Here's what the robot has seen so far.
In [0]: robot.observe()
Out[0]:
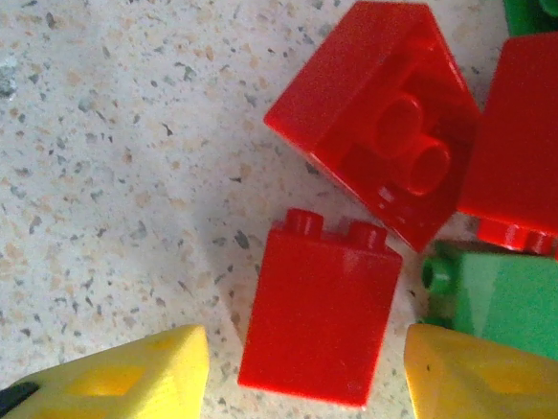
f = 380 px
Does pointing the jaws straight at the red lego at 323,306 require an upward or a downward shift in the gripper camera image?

up

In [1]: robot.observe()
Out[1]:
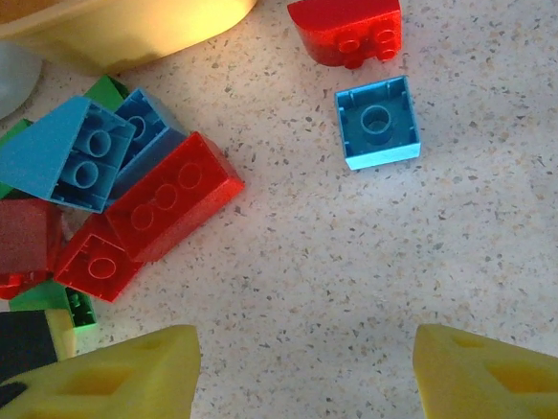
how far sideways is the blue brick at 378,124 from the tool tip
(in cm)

right 3.4 cm

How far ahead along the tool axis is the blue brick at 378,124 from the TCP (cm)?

10.1 cm

